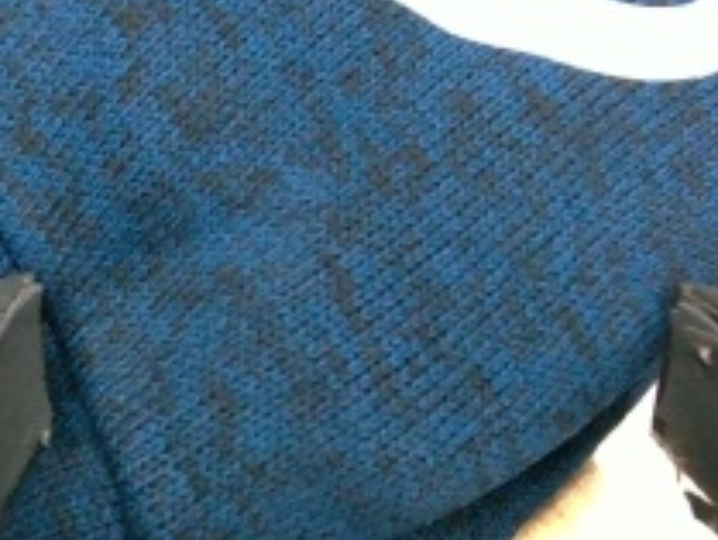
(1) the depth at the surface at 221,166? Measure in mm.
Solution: Roughly 112mm.
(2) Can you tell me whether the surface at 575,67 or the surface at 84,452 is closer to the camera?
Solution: The surface at 84,452.
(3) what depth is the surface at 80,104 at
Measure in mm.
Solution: Roughly 109mm.
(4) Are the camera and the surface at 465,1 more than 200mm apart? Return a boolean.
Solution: False
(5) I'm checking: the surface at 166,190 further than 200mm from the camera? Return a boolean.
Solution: False
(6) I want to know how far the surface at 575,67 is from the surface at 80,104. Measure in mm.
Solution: Roughly 77mm.
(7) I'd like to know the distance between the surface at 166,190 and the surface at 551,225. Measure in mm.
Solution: Roughly 55mm.
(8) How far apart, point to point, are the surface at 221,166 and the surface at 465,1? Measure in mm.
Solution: Roughly 48mm.
